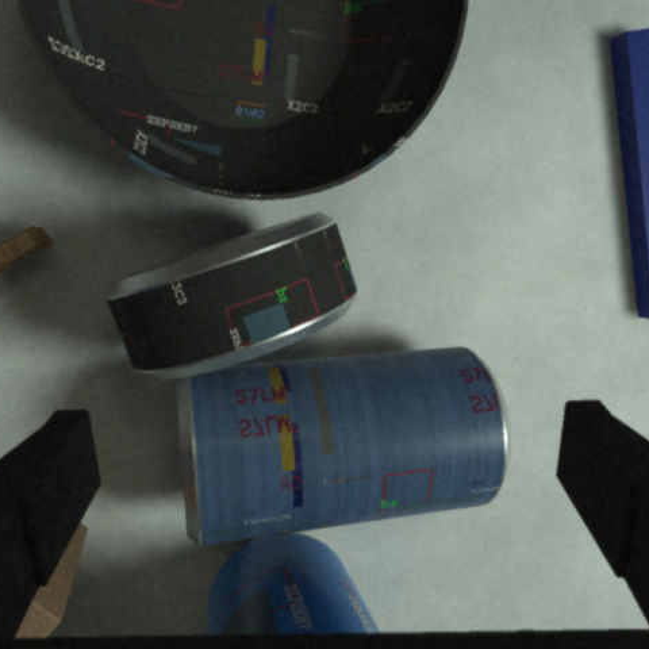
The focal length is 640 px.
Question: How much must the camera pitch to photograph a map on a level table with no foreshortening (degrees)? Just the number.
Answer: 15

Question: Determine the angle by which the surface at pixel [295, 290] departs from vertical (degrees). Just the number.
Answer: 71

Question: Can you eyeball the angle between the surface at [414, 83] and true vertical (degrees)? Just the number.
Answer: 29

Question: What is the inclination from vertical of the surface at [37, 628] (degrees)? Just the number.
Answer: 90

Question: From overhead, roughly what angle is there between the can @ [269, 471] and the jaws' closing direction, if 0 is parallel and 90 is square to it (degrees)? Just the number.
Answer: 1

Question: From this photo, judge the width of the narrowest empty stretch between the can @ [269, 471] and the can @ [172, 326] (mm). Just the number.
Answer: 5

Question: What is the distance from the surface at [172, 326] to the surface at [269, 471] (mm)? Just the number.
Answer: 62

